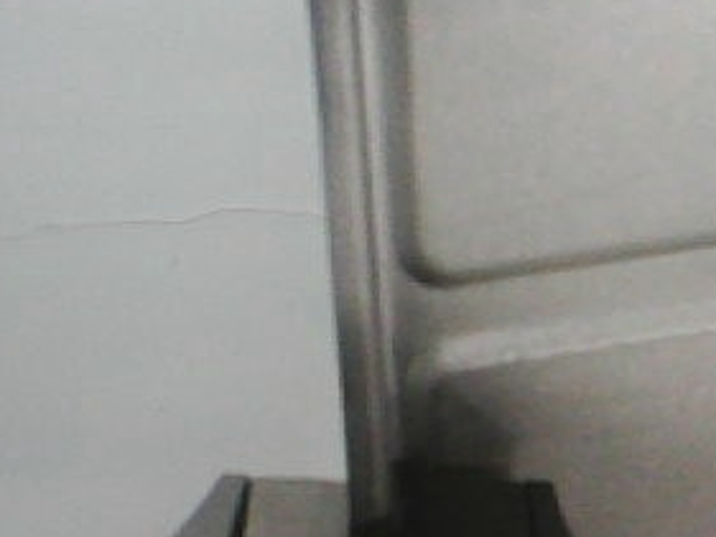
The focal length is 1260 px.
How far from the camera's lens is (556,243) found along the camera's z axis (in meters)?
0.12

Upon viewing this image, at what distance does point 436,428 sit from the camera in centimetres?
12.2

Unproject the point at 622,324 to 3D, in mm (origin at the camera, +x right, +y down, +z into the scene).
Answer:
(26, 6, 126)

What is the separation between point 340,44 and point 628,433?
1.98 inches

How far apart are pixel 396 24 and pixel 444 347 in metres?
0.03

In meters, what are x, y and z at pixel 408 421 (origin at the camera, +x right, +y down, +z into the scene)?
(0.005, 0.014, 0.119)

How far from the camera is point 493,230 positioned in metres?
0.12

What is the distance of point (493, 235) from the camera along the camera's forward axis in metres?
0.12

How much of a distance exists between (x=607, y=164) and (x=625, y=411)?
26 mm

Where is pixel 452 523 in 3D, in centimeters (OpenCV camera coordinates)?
(0.8, 2.2, 10.6)

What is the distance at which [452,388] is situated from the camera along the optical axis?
0.12 meters

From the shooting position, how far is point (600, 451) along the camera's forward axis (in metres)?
0.13

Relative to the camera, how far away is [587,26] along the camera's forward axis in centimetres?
11.9

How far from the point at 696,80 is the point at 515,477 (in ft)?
0.14

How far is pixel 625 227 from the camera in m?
0.12

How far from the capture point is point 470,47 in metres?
0.12

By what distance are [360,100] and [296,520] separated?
0.04 metres
